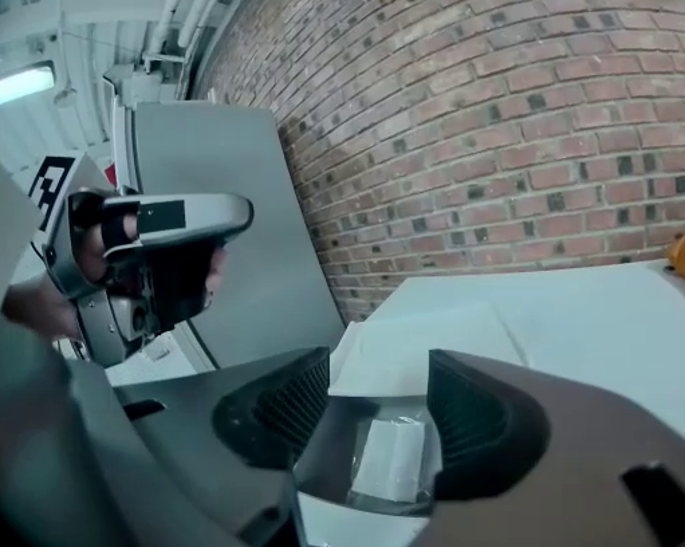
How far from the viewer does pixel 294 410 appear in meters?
0.077

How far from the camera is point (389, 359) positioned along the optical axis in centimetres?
25.4

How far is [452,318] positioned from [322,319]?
614 millimetres

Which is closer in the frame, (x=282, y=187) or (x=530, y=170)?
(x=530, y=170)

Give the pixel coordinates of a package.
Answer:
[392,459]

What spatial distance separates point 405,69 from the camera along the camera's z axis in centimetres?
36.4

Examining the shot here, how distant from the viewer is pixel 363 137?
1.759 feet

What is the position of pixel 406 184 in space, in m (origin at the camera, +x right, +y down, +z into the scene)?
(0.179, -0.253, 0.519)

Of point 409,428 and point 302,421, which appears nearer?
point 302,421

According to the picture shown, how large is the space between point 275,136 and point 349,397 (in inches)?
33.27

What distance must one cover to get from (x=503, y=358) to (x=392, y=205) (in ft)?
1.669

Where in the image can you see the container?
(330, 445)

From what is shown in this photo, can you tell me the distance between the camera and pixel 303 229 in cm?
77.2

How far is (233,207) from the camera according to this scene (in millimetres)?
133

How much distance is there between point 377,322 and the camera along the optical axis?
34.2cm

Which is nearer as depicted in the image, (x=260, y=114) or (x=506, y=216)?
(x=506, y=216)

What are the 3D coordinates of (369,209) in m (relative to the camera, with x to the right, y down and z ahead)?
(0.086, -0.210, 0.640)

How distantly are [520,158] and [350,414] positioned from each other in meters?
0.588

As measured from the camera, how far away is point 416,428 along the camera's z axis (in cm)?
20.0
